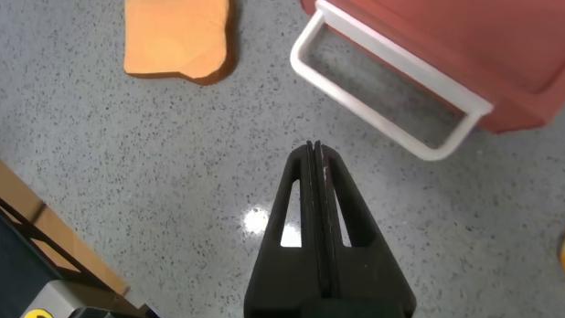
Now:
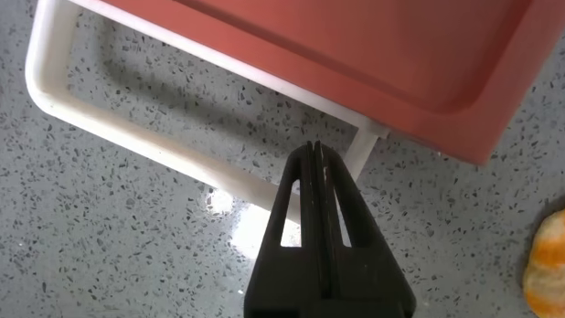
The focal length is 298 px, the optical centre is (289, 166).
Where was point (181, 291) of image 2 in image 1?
hidden
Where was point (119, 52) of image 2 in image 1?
[319, 51]
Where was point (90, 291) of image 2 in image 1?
[248, 196]
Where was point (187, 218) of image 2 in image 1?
hidden
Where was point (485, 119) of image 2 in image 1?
[551, 99]
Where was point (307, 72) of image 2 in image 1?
[465, 64]
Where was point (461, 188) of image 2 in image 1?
[522, 175]
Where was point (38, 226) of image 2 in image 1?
[231, 145]
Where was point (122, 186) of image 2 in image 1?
[295, 130]
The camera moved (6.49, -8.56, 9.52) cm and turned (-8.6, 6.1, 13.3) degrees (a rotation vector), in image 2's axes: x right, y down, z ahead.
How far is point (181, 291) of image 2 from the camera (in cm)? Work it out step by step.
Same point in image 1: hidden, so can't triangulate
Depth by eye ≈ 19.2 cm
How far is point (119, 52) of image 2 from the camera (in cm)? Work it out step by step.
Same point in image 1: (319, 51)
Lens distortion: small
Corrected for the turn = (319, 51) rotated by (8.6, -6.1, -13.3) degrees = (254, -4)
Shift in x = 254 - 119 = 135 px
Pixels from centre = 254 - 289 = -35 px
Depth = (focal length * move right - pixels from centre * move ahead) / shift = (298 * 6.49 - (-35) * 9.52) / 135 = (1934.02 - (-333.2)) / 135 = 2267.22 / 135 = 16.8 cm
